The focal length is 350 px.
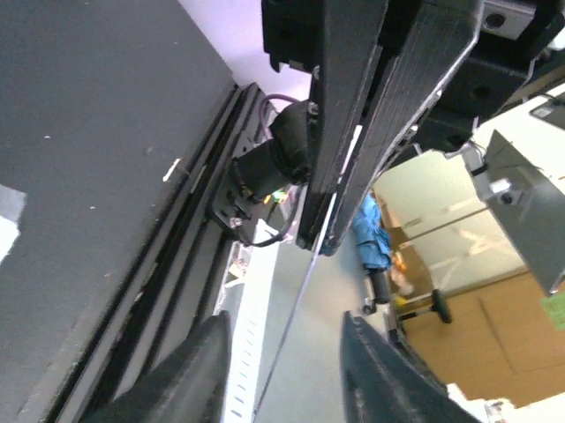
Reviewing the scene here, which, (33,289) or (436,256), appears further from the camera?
(436,256)

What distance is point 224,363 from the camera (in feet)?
0.226

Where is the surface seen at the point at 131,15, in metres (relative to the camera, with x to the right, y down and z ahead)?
(-0.186, -0.243, 0.417)

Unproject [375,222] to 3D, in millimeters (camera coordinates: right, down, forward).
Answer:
(213, 19, 804)

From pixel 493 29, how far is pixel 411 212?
366.0cm

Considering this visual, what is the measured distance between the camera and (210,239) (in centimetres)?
36.2

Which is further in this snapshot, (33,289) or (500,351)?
(500,351)

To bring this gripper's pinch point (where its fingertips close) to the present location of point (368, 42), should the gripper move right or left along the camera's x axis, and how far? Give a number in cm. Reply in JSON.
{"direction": "right", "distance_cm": 2.4}

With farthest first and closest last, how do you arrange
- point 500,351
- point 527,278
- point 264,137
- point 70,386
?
point 527,278
point 500,351
point 264,137
point 70,386

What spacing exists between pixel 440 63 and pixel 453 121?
0.053m

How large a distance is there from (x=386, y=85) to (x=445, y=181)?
11.760ft

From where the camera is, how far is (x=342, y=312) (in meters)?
0.574

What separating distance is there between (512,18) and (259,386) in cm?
33.1

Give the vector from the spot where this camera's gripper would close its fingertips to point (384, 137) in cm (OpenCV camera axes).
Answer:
(2.8, -5.5, 0.3)

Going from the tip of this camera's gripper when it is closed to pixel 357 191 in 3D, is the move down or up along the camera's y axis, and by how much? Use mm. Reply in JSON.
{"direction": "up", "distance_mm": 40}

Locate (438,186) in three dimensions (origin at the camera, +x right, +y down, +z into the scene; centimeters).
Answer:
(150.9, -27.3, 336.4)

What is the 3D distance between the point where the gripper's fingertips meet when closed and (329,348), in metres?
0.422

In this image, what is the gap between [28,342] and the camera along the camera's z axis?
0.190m

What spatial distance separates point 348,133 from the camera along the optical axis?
10.2cm

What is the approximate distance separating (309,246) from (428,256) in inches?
157.72

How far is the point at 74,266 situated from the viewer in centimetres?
23.0

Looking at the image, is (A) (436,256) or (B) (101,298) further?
(A) (436,256)

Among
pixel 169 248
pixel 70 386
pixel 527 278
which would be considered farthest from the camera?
pixel 527 278

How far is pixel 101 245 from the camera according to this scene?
0.255 m

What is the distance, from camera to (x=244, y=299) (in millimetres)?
364

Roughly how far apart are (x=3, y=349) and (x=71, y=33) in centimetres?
28.0

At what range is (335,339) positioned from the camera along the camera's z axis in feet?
0.259
